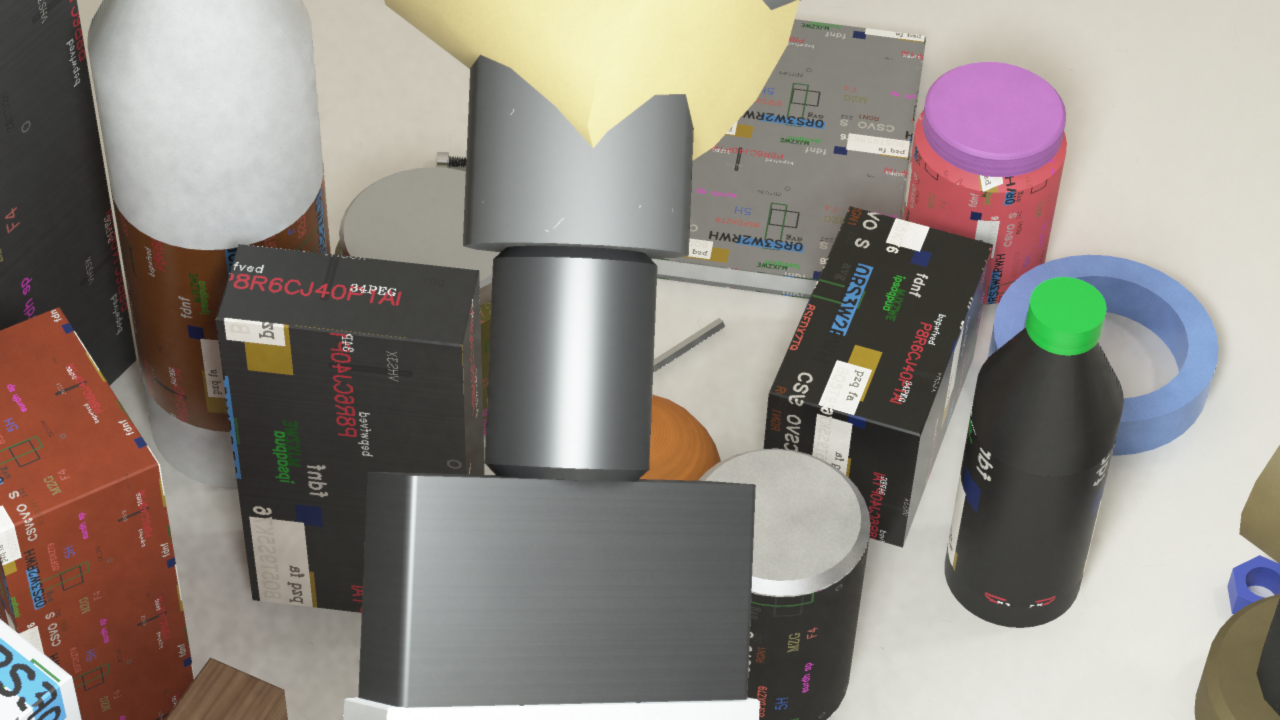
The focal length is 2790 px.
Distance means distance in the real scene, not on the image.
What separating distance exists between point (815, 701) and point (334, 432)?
22.7cm

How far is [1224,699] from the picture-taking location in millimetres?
1145

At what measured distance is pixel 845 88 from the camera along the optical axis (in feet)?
4.628

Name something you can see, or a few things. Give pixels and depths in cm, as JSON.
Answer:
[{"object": "jar", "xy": [990, 164], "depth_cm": 126.0}]

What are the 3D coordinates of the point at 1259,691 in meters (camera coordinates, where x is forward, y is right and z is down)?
(1.148, 0.255, 0.136)

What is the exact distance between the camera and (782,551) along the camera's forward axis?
1.095 m

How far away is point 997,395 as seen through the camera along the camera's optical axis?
1124mm

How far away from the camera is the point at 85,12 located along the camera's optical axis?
1.455m

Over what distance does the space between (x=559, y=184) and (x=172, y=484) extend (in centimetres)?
60.6

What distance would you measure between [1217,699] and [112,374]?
0.516 m

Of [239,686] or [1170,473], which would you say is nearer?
[239,686]

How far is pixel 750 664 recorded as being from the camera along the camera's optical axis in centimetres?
112.2

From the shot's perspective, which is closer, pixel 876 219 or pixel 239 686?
pixel 239 686

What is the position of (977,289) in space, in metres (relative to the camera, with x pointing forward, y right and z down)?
(1.240, 0.150, -0.031)

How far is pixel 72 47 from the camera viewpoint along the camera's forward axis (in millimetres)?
1143

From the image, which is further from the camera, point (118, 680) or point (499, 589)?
point (118, 680)

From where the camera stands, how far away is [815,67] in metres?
1.420

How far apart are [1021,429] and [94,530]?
36.6cm
